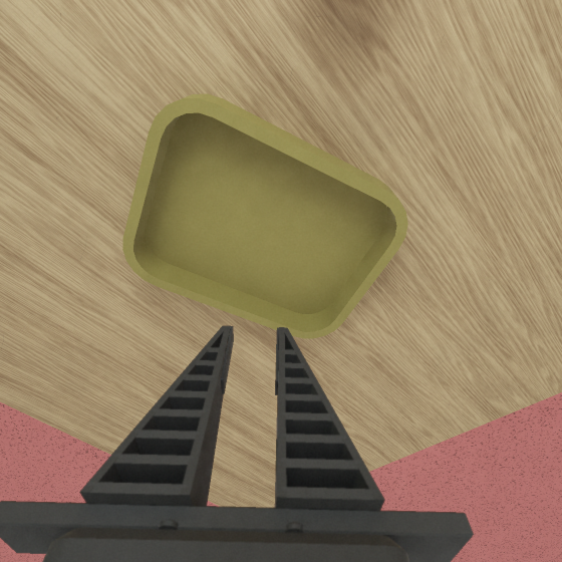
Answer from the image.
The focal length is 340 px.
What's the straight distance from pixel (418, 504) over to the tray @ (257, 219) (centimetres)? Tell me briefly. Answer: From pixel (418, 504) to the tray @ (257, 219) it is 218.8 centimetres.
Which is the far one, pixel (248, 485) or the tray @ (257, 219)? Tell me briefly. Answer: For pixel (248, 485) versus the tray @ (257, 219), the deeper object is pixel (248, 485).
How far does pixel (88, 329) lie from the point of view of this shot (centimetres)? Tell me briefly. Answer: The range from the camera to pixel (88, 329) is 33.5 centimetres.
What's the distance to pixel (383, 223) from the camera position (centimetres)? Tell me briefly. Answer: The distance from the camera to pixel (383, 223) is 26.5 centimetres.
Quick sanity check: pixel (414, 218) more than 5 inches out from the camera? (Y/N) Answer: Y
